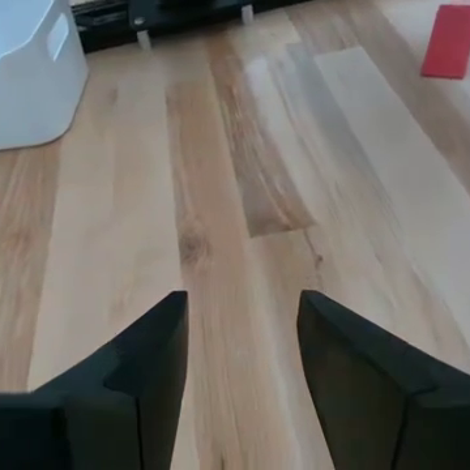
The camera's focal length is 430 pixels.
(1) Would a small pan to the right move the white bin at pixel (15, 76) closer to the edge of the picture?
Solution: yes
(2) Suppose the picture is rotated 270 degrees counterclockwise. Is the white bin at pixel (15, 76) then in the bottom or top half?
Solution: top
